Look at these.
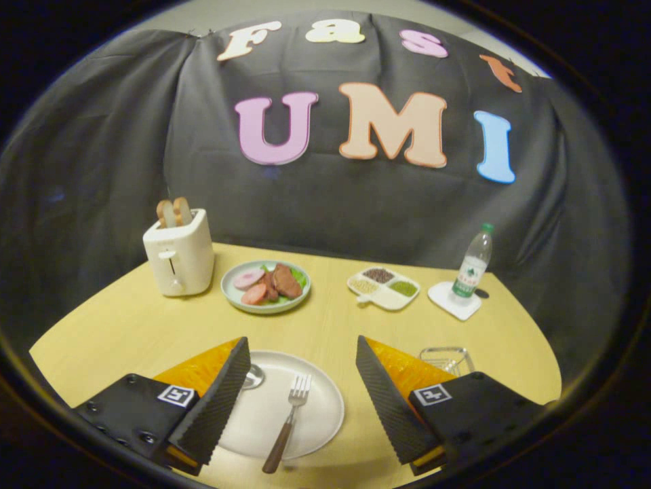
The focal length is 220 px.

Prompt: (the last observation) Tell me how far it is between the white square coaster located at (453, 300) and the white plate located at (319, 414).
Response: 42.6 cm

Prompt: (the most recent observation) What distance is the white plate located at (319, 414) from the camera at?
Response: 21.0 cm

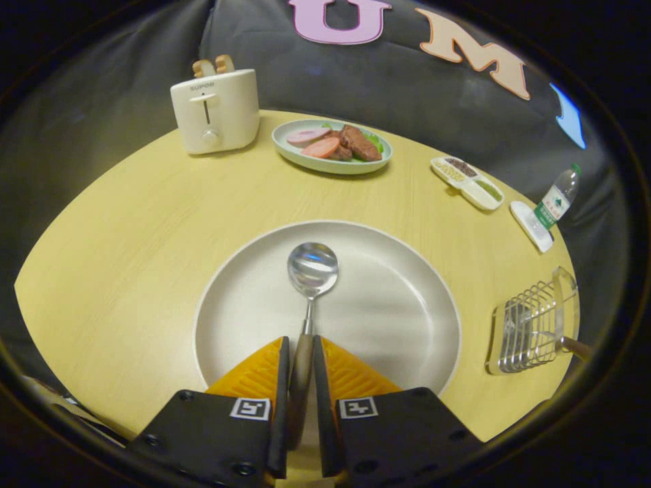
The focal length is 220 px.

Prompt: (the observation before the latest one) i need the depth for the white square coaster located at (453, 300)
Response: 46.9 cm

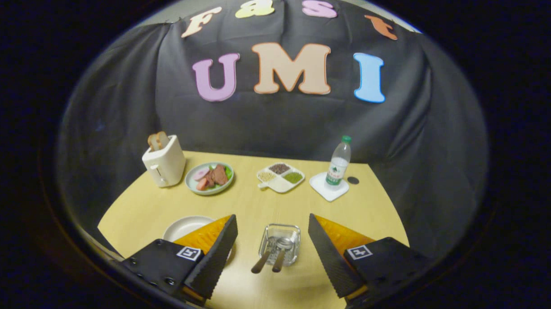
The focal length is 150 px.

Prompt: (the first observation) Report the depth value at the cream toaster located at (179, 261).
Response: 39.6 cm

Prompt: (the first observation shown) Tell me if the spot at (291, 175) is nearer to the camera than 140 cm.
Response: yes

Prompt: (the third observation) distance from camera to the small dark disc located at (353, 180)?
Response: 53.8 cm

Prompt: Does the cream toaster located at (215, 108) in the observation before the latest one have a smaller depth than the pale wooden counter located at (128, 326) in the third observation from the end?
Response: yes

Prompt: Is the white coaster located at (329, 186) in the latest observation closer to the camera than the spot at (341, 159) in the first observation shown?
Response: yes

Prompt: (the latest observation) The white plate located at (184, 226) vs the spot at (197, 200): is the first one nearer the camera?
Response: yes

